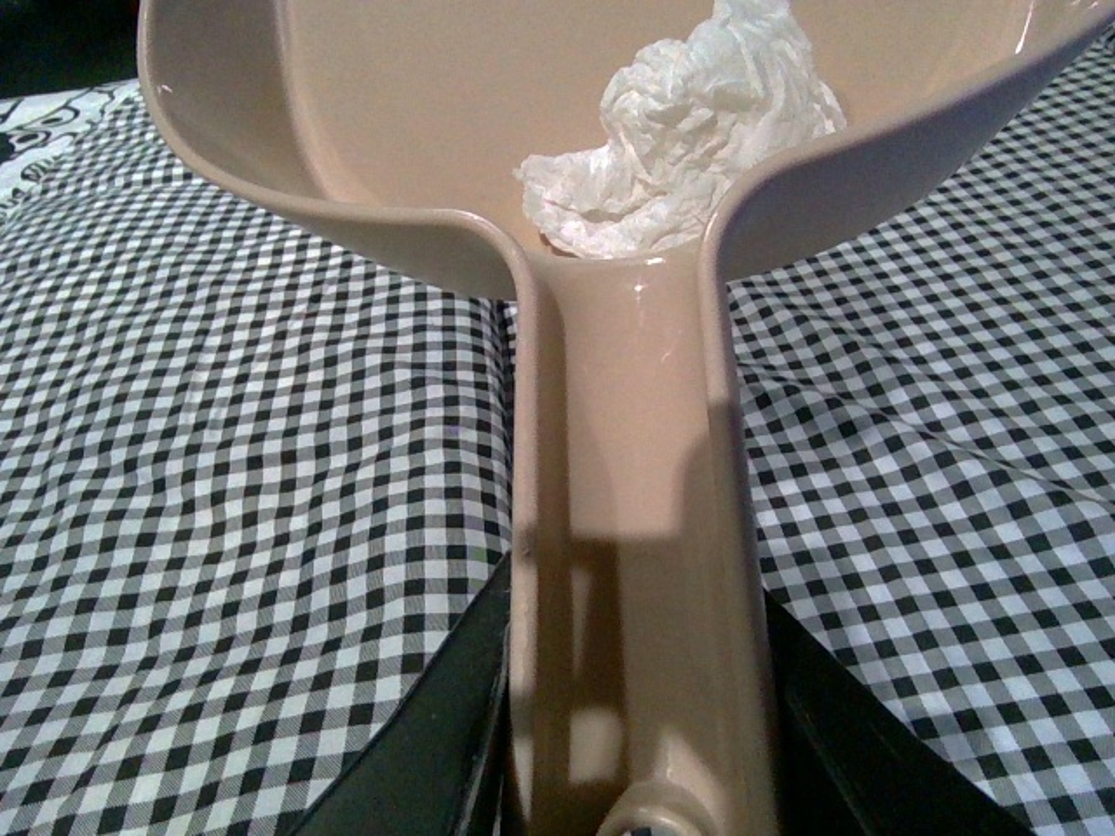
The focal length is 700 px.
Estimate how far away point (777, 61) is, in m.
0.159
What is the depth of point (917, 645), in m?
0.360
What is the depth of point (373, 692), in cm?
30.5
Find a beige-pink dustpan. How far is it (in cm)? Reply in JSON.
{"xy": [384, 103], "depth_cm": 20.3}
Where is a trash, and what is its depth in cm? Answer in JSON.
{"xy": [690, 131], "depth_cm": 15.7}
